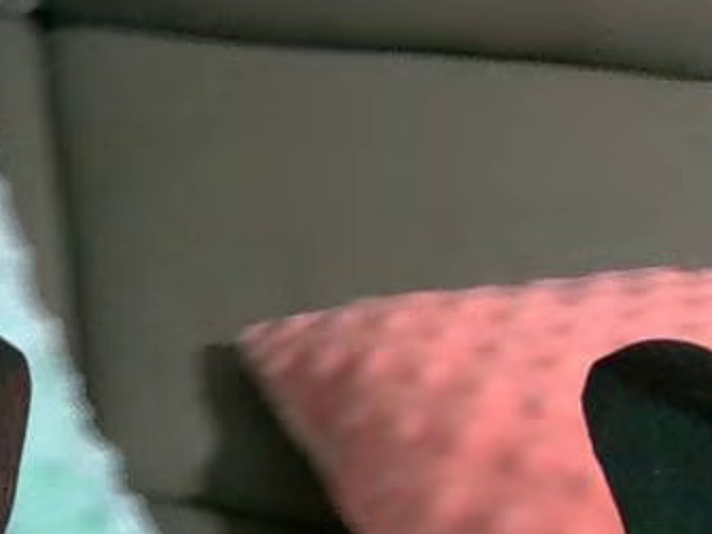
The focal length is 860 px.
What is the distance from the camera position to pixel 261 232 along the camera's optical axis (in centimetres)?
41.8

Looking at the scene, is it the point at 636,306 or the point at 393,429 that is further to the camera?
the point at 636,306

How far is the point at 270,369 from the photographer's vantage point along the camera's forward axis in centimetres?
33.0

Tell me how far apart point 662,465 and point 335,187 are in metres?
0.37

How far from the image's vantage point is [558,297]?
34.9cm

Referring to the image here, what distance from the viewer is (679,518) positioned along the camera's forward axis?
88mm

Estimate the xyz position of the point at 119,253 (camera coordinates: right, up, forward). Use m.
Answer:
(-0.107, 0.006, 0.386)

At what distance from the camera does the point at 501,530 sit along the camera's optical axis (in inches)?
10.44

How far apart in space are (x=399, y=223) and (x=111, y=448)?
195 mm

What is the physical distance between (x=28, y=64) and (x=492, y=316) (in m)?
0.29

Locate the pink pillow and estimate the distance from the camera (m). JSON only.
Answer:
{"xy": [558, 448], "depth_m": 0.280}

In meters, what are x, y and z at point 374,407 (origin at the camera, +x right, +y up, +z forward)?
(0.006, -0.049, 0.299)

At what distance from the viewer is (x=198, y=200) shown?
0.42m

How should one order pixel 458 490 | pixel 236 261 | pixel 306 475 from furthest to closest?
pixel 236 261 → pixel 306 475 → pixel 458 490

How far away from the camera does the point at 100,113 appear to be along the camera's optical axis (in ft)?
1.45

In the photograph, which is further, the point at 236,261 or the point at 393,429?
the point at 236,261

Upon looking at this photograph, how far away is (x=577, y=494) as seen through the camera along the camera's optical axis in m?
0.27

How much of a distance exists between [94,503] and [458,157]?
0.32 m
